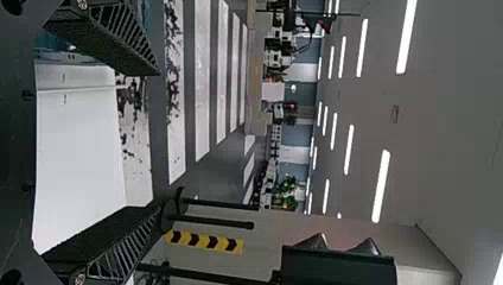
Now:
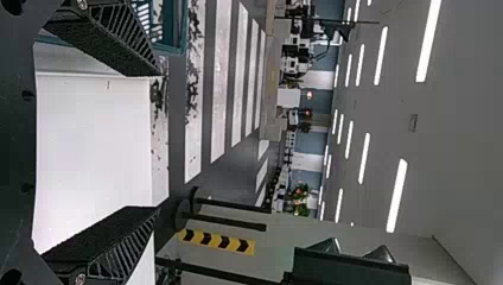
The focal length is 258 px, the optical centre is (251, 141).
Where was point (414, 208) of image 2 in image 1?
[398, 197]
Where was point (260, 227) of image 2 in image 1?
[248, 225]
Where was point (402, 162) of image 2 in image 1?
[385, 152]
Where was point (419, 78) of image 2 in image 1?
[399, 70]
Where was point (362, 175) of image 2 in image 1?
[347, 165]
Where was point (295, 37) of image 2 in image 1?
[278, 30]
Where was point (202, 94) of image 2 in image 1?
[183, 92]
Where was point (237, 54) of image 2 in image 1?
[219, 49]
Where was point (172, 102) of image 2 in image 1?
[152, 103]
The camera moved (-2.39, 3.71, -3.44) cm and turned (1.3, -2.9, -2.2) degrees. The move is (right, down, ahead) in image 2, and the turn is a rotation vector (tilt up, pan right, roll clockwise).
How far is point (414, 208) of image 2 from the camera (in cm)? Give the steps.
In image 1: (398, 197)
Lens distortion: small
Without the rotation = (398, 197) rotated by (-1.3, 2.9, 2.2) degrees = (414, 211)
Disparity in y = 211 − 208 = 3 px, too small to triangulate
Estimated depth ≈ 338.2 cm
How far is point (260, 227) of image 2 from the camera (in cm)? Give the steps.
In image 1: (248, 225)
Lens distortion: small
Without the rotation = (248, 225) rotated by (-1.3, 2.9, 2.2) degrees = (258, 232)
Disparity in y = 232 − 227 = 5 px, too small to triangulate
Estimated depth ≈ 242.5 cm
